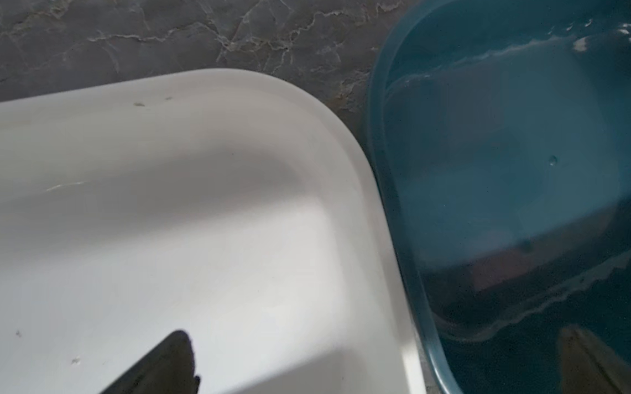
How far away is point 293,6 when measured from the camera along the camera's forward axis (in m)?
0.183

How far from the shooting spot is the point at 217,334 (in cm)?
18.1

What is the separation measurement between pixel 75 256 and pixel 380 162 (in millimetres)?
133

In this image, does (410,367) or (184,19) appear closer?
(410,367)

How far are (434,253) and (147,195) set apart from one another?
0.451ft

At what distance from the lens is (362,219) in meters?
0.127

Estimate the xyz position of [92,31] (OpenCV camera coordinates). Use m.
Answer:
(-0.098, -0.070, 0.175)

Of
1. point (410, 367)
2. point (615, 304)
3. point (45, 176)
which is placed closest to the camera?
point (410, 367)

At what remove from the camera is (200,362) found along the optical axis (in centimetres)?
18.0

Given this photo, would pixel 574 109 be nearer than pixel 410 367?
No

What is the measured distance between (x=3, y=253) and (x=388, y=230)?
153mm

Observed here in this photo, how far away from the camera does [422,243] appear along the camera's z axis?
19.0cm

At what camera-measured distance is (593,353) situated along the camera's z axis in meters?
0.077

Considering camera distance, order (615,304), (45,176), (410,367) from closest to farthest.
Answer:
(410,367)
(45,176)
(615,304)

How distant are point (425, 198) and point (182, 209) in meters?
0.116

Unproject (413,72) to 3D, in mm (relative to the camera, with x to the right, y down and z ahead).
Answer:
(52, -62, 184)

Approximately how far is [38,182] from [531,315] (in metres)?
0.236

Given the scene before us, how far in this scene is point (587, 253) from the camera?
0.200 meters

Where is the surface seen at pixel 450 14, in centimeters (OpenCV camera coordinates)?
(5.4, -6.8, 13.4)

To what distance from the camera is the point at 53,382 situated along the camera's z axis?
0.175 meters

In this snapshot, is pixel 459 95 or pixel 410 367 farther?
pixel 459 95

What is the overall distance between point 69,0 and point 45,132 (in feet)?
0.284

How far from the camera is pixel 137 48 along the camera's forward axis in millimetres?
177
